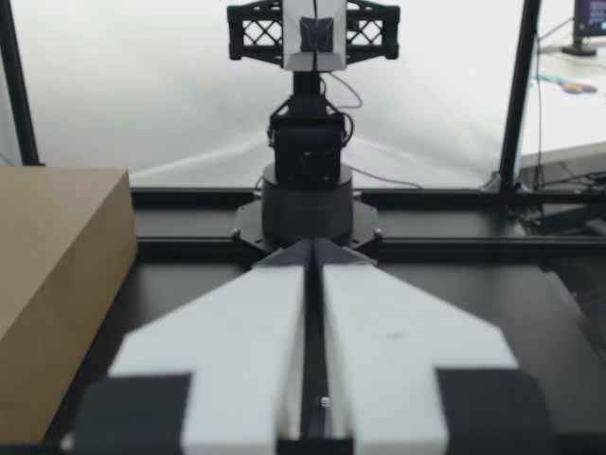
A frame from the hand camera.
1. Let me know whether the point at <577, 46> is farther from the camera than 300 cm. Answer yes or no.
No
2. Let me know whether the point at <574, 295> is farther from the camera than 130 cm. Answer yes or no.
No
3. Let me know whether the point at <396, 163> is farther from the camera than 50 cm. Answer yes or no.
Yes
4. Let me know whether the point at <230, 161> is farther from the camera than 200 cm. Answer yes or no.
No
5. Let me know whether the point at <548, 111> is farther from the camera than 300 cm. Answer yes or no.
No
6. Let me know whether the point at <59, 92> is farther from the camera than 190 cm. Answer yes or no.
No
